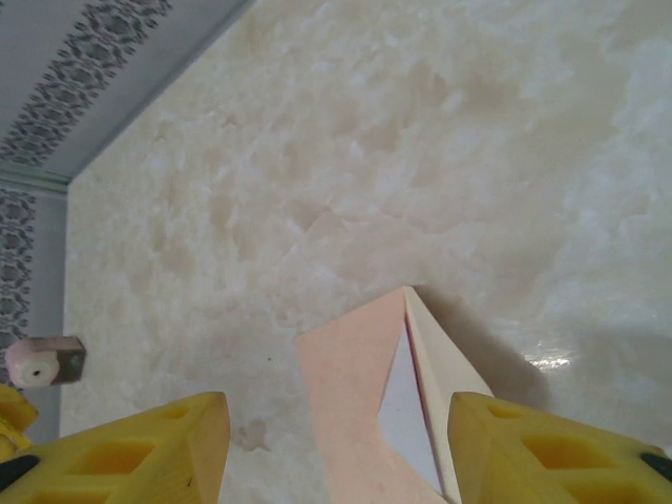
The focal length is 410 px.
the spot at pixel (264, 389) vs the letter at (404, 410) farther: The spot at pixel (264, 389).
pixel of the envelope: (352, 389)
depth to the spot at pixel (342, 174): 323 mm.
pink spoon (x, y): No pink spoon visible.
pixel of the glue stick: No glue stick in this image.
